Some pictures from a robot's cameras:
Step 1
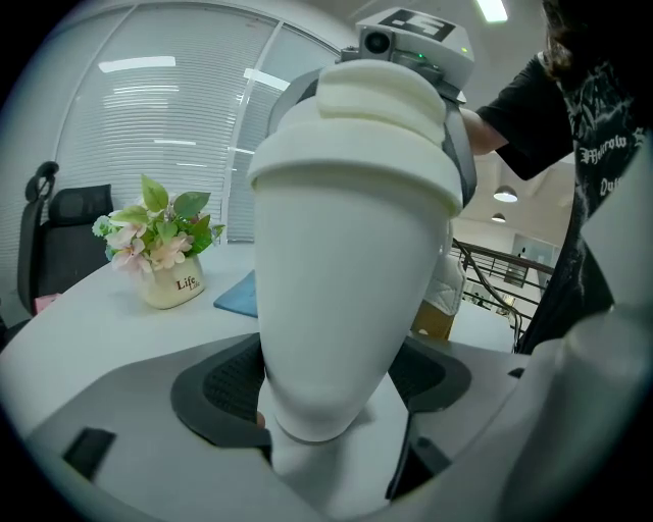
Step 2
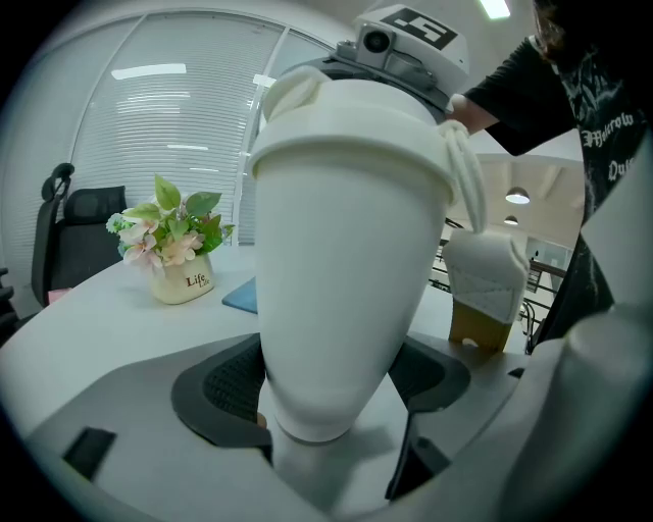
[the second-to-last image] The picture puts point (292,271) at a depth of 4.1 centimetres.
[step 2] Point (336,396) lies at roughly 8.4 centimetres from the camera.
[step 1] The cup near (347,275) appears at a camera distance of 3.8 centimetres.
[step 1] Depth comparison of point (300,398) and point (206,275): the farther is point (206,275).
